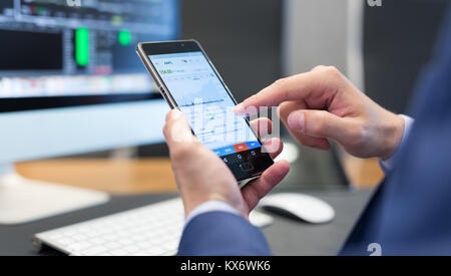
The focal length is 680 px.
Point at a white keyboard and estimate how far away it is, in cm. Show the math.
Position in the image: (127, 232)
Opposite edges: (33, 244), (272, 218)
Span in the image = sqrt((272 - 33)^2 + (244 - 218)^2) = 240 px
Physical span ≈ 24.8 cm
Depth = focal length * physical span / span in the image = 680 * 24.8 / 240 = 70.3 cm
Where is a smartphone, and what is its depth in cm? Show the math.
Position in the image: (205, 104)
Opposite edges: (156, 42), (260, 175)
Span in the image = sqrt((260 - 156)^2 + (175 - 42)^2) = 169 px
Physical span ≈ 16.5 cm
Depth = focal length * physical span / span in the image = 680 * 16.5 / 169 = 66.4 cm
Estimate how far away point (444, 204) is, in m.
0.467
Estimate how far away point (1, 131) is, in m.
0.763
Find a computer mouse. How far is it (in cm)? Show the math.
Position in the image: (300, 207)
Opposite edges: (262, 200), (334, 214)
Span in the image = sqrt((334 - 262)^2 + (214 - 200)^2) = 73 px
Physical span ≈ 8.8 cm
Depth = focal length * physical span / span in the image = 680 * 8.8 / 73 = 82.0 cm
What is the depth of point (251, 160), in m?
0.664
